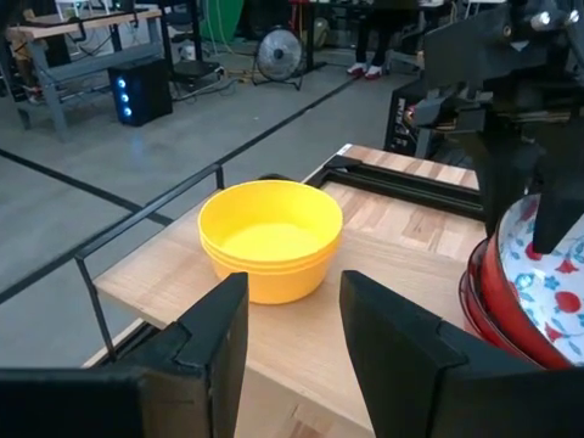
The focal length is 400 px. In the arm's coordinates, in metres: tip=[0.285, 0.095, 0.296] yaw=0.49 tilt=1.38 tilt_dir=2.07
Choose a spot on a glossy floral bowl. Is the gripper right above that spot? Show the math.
Glossy floral bowl: at (579, 285)
Spot straight below the gripper: below the image
Error right in the image ≈ 0.195 m
Error up in the image ≈ 0.118 m
Image right, in the arm's axes = (cos(yaw), sin(yaw)) = (cos(0.49), sin(0.49)) = (0.882, 0.471)
Image up, in the arm's axes = (-sin(yaw), cos(yaw)) = (-0.471, 0.882)
Move = error right × image right + error up × image up = 0.195 × (0.882, 0.471) + 0.118 × (-0.471, 0.882) = (0.116, 0.196) m
Target = tip + move = (0.285, 0.095) + (0.116, 0.196) = (0.401, 0.291) m
Length of the move = √(0.116² + 0.196²) = 0.228 m
Lined up (within 0.02 m)? 0.228 ≥ 0.02, so no
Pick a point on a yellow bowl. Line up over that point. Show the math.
Yellow bowl: at (271, 220)
Spot straight below the gripper: below the image
Error right in the image ≈ -0.008 m
Error up in the image ≈ 0.244 m
Image right, in the arm's axes = (cos(yaw), sin(yaw)) = (cos(0.49), sin(0.49)) = (0.882, 0.471)
Image up, in the arm's axes = (-sin(yaw), cos(yaw)) = (-0.471, 0.882)
Move = error right × image right + error up × image up = -0.008 × (0.882, 0.471) + 0.244 × (-0.471, 0.882) = (-0.122, 0.211) m
Target = tip + move = (0.285, 0.095) + (-0.122, 0.211) = (0.163, 0.306) m
Length of the move = √((-0.122)² + 0.211²) = 0.244 m
Lined up to begin with (within 0.02 m)? 0.244 ≥ 0.02, so no
